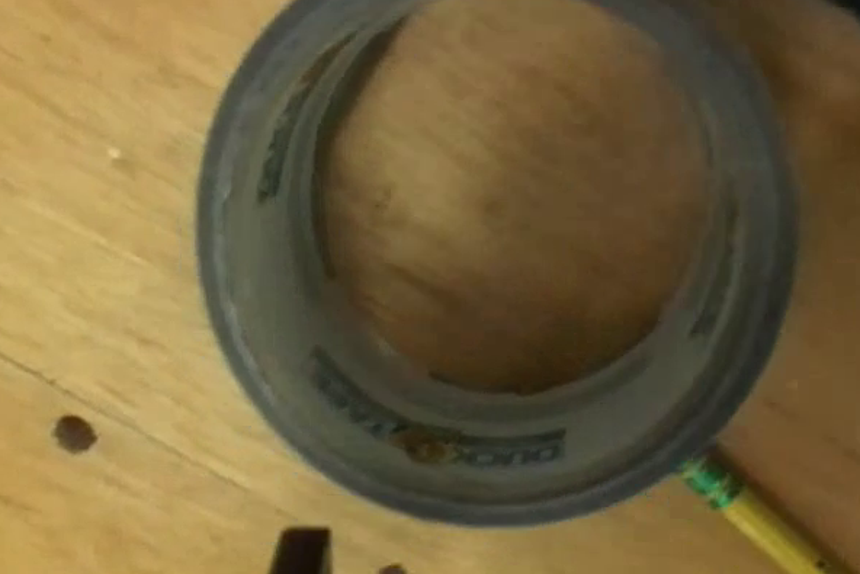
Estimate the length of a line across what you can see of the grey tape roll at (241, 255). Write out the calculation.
Real size ≈ 8.8 cm
Opposite edges: (196, 226), (796, 226)
Size in pixels = 796 - 196 = 600 px
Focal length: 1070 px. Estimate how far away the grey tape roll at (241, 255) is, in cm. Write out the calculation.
Distance from the camera = focal length × real size / size in pixels = 1070 × 8.8 / 600 = 15.7 cm
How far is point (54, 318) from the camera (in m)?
0.23
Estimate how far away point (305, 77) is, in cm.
15.8
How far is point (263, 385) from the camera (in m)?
0.17
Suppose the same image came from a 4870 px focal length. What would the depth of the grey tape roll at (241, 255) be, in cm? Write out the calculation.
Distance from the camera = focal length × real size / size in pixels = 4870 × 8.8 / 600 = 71.4 cm
